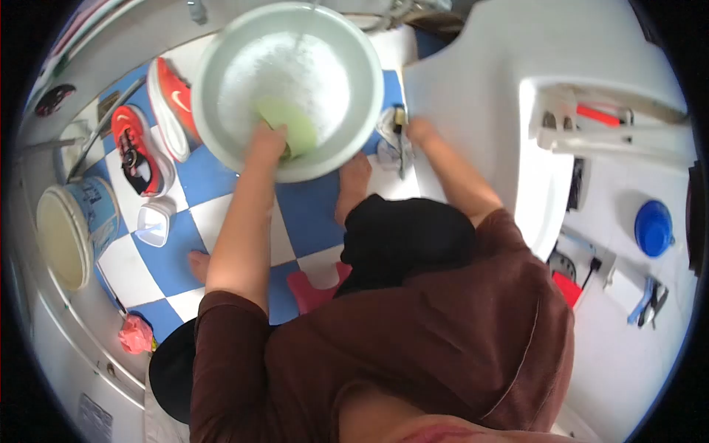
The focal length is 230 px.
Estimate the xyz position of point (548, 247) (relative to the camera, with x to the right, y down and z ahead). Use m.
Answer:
(0.620, 0.091, 0.531)

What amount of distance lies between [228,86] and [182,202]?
12.62 inches

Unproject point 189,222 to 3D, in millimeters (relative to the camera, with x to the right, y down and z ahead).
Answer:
(-454, 11, 501)

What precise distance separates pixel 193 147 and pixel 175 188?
5.62 inches

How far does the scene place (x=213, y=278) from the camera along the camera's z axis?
0.258 meters

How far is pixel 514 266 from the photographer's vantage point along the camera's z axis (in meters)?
0.182

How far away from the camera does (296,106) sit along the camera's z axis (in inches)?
18.68

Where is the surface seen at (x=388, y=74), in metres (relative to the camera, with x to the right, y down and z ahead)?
(0.096, -0.424, 0.566)

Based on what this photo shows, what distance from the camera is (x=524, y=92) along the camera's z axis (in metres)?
0.252

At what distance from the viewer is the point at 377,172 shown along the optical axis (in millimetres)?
651

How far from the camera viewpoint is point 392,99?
0.605 meters

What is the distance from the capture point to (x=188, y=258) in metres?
0.531

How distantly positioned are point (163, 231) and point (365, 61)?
606mm

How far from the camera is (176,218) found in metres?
0.476

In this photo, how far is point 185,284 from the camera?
1.841ft
